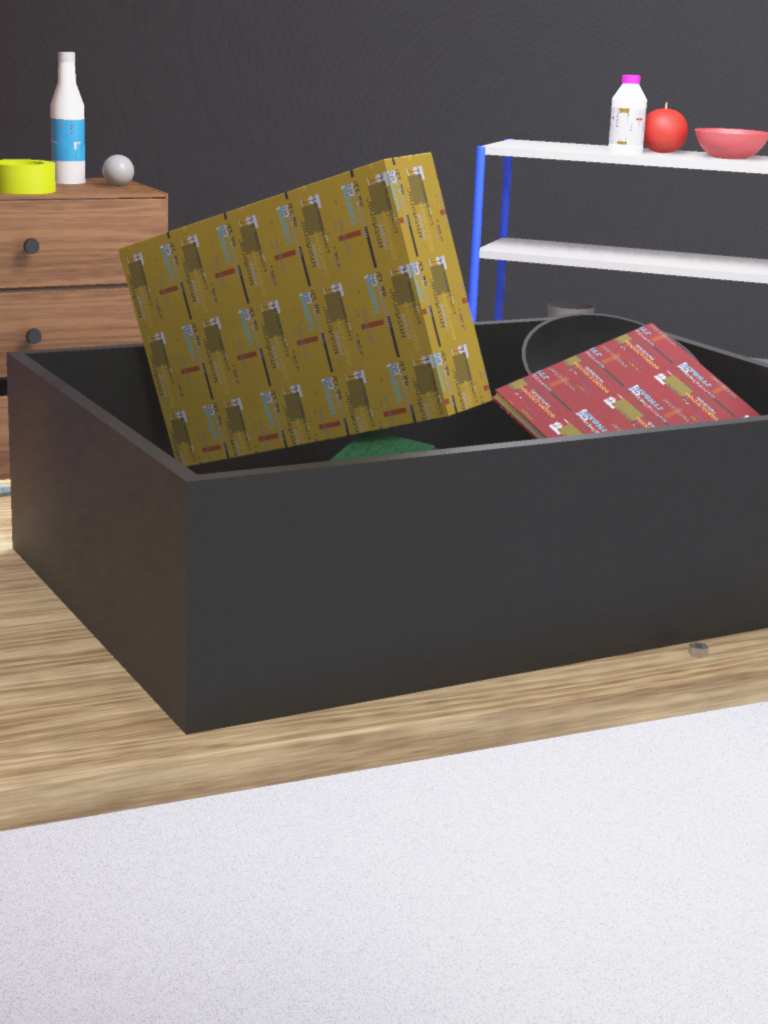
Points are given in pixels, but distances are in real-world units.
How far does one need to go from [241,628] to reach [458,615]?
0.537 feet

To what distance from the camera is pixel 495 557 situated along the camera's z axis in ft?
3.661

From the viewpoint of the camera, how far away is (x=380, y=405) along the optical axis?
3.935 ft

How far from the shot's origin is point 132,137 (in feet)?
16.634

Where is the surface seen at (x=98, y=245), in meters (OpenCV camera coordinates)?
(-0.499, -0.466, 2.821)

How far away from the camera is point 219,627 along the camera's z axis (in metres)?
1.027

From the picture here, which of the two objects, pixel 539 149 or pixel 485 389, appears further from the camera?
pixel 539 149

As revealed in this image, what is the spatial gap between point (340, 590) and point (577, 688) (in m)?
0.194

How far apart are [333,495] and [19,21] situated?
4471 millimetres

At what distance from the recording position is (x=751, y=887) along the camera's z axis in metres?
2.182

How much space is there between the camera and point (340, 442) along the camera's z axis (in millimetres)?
1482

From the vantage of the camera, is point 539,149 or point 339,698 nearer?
point 339,698

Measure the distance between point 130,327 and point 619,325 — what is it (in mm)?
1600

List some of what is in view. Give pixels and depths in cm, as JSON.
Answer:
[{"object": "nut", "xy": [698, 650], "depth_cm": 119.6}]

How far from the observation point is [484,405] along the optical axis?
1546 millimetres

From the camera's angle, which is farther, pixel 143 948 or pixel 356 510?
pixel 143 948

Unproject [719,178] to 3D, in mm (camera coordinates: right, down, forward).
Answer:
(941, -935, 4525)

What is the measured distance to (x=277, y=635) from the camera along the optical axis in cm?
105.0
